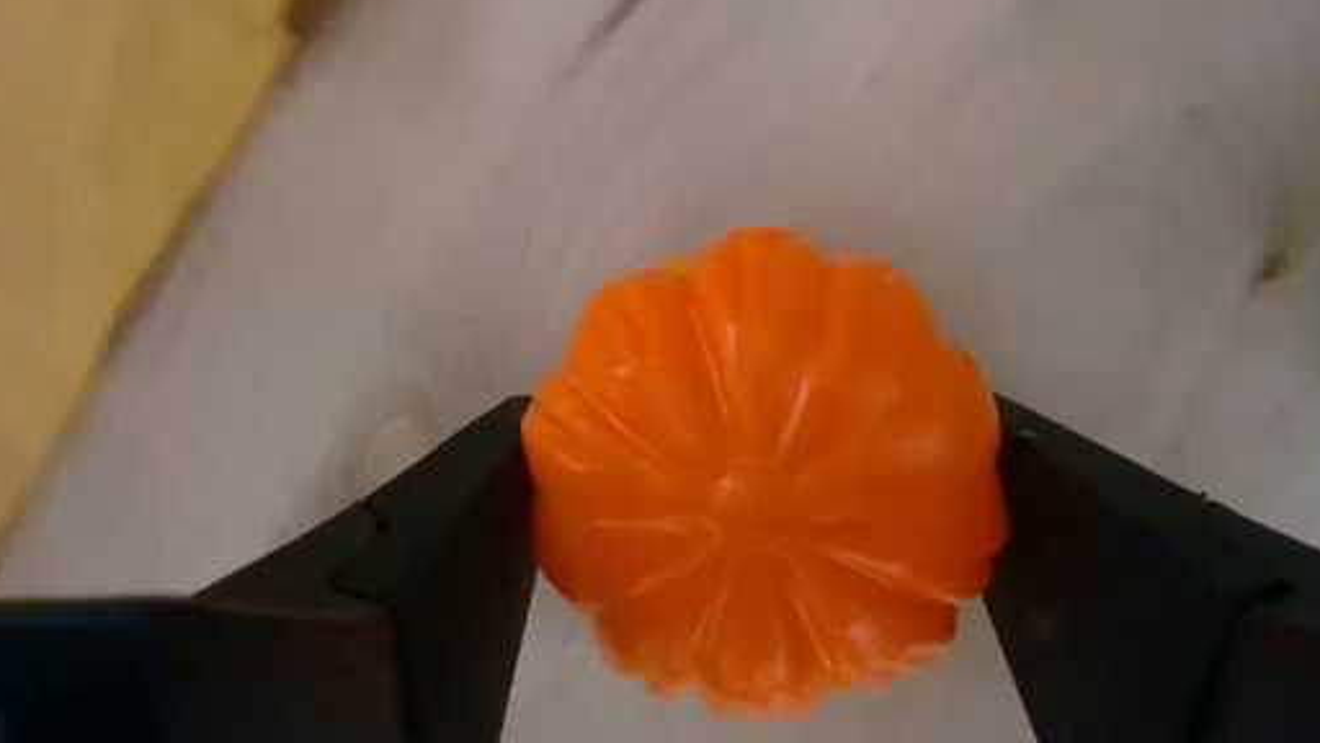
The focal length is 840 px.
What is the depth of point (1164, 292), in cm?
9.9
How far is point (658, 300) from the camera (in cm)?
8.4
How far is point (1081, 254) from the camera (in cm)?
10.1
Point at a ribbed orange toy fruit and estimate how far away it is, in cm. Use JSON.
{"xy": [761, 488], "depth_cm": 7.5}
